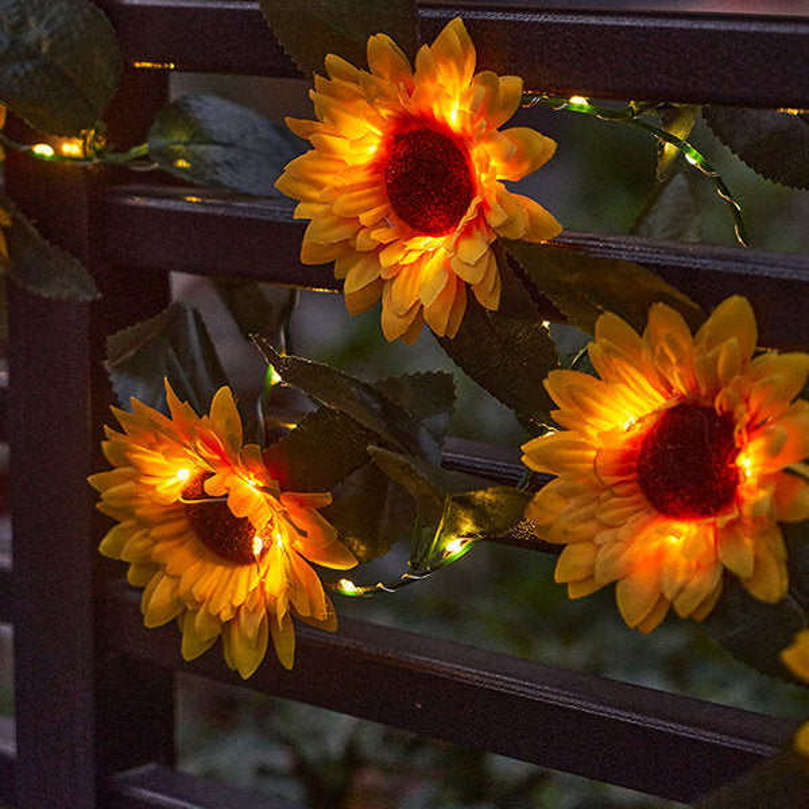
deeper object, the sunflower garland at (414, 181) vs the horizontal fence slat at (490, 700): the horizontal fence slat
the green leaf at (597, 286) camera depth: 18 inches
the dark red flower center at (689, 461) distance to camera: 17 inches
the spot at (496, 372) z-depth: 19 inches
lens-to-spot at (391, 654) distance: 22 inches
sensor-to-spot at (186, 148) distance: 22 inches
